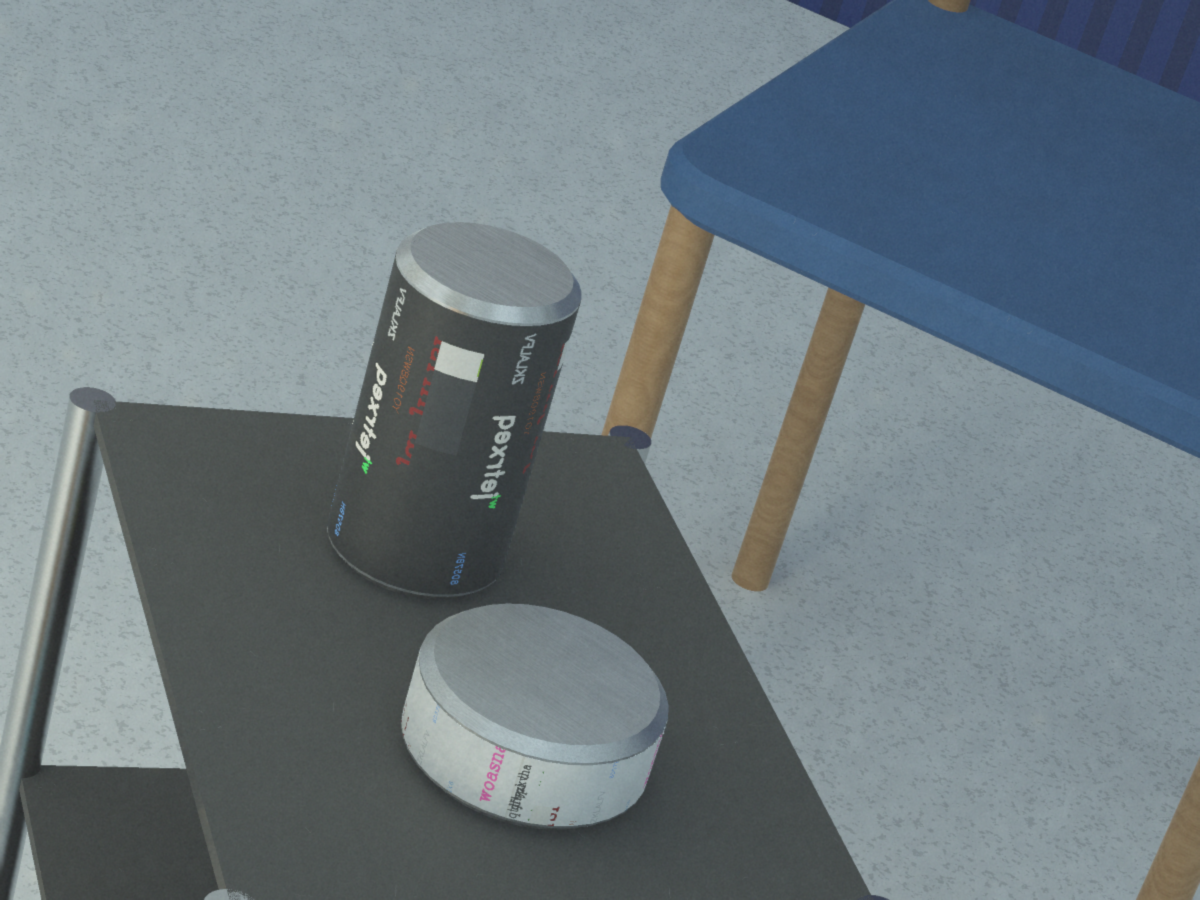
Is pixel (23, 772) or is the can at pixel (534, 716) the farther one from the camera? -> Pixel (23, 772)
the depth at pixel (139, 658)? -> 191 centimetres
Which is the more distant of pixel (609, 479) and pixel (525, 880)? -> Pixel (609, 479)
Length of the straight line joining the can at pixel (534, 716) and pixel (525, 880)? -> 5 centimetres
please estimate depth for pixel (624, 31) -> 301 centimetres
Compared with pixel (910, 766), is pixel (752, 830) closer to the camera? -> Yes
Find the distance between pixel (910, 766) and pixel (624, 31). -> 117 centimetres
